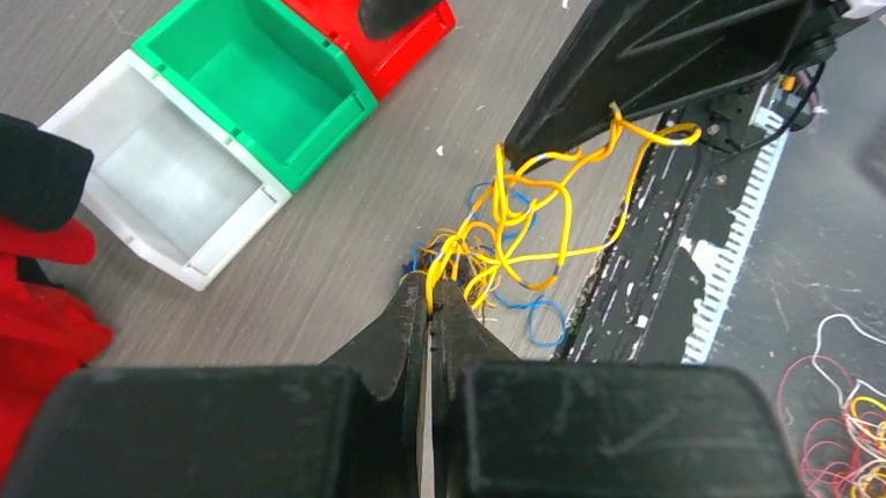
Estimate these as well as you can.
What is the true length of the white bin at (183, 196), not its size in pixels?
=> Probably 7.3 inches.
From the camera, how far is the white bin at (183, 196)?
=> Estimated at 19.2 inches.
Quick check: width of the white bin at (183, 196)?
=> I'd estimate 4.7 inches.
